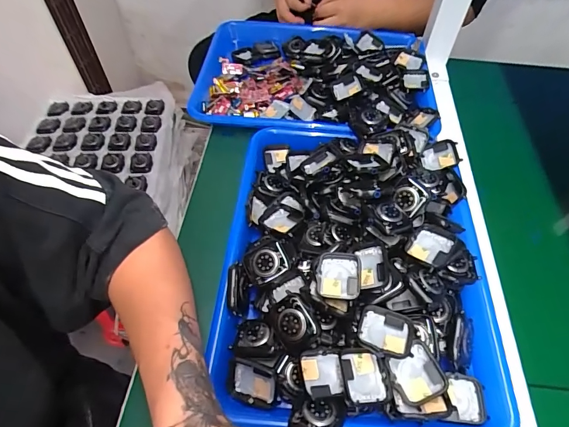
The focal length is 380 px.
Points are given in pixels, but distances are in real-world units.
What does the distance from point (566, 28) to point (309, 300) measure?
128.1cm

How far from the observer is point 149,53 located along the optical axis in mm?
1378

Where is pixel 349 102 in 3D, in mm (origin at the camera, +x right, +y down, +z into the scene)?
(87, -147, 497)

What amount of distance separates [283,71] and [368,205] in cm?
29.0

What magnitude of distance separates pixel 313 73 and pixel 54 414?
514 mm

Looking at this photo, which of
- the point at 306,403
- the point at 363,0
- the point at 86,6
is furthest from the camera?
the point at 86,6

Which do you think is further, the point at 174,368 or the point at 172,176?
the point at 172,176

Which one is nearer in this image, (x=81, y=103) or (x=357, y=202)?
(x=357, y=202)

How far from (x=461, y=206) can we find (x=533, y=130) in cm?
47.7

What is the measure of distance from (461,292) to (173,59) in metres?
1.302

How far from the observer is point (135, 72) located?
140.8 centimetres

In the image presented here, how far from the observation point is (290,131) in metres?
0.472

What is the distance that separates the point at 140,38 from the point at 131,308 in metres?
1.320

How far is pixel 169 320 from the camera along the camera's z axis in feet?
0.893

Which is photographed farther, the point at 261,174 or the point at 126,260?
the point at 261,174

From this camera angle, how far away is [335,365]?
0.312m

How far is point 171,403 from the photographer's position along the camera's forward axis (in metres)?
0.225

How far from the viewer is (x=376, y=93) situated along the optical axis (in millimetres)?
521

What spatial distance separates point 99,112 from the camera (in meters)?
0.763

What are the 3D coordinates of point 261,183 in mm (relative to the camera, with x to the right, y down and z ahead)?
(-26, -33, 422)

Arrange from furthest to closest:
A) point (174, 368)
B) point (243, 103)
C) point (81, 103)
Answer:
1. point (81, 103)
2. point (243, 103)
3. point (174, 368)

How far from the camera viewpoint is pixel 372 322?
0.316 metres

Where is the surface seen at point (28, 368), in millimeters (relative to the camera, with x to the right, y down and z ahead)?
(-218, 131, 319)
